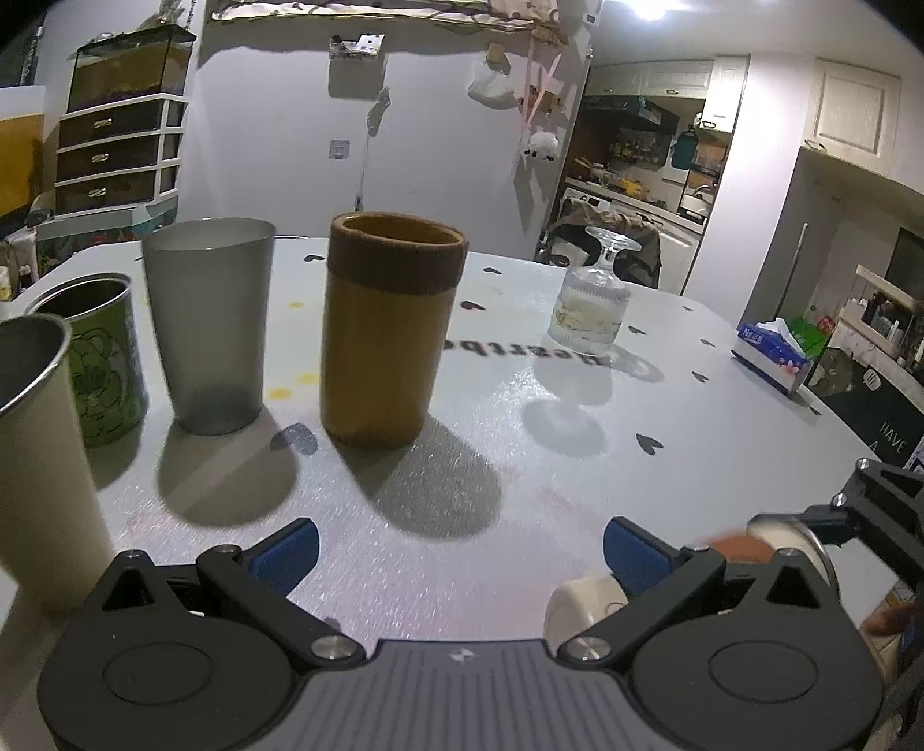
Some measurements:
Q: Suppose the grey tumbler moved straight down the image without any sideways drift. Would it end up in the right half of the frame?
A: No
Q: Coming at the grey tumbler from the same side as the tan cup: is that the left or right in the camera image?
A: Right
